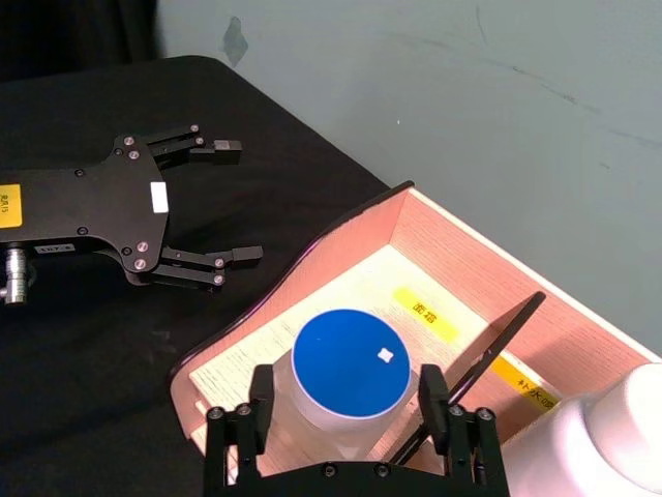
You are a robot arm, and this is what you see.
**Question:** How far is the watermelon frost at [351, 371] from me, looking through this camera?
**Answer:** 17.2 centimeters

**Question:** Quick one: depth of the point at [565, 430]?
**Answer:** 15.0 centimeters

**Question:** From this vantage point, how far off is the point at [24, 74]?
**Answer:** 75.1 centimeters

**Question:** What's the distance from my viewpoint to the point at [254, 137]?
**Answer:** 54.7 centimeters

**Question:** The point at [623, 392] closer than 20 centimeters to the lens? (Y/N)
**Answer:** Y

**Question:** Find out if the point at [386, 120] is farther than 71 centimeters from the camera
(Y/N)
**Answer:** N

